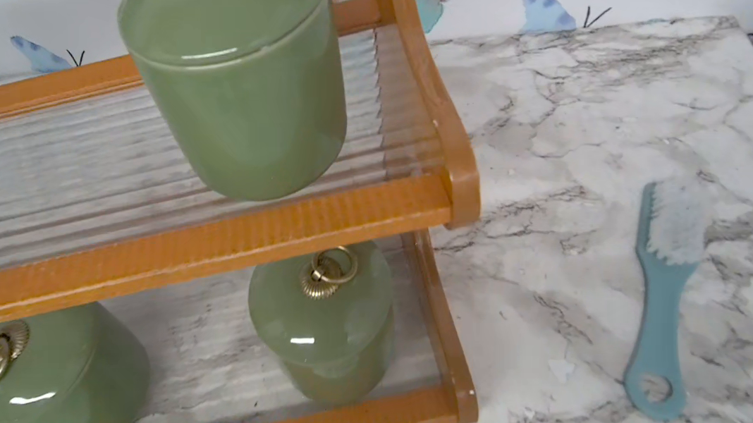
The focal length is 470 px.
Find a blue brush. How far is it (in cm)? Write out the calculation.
Pixel: (673, 217)
Edges: (651, 417), (677, 180)
Apparent size = √((677 - 651)² + (417 - 180)²) = 238 px
Physical size ≈ 15.9 cm
Depth = focal length · physical size / apparent size = 470 · 15.9 / 238 = 31.4 cm
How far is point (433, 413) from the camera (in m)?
0.266
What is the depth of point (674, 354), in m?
0.286
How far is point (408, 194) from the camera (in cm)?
19.0
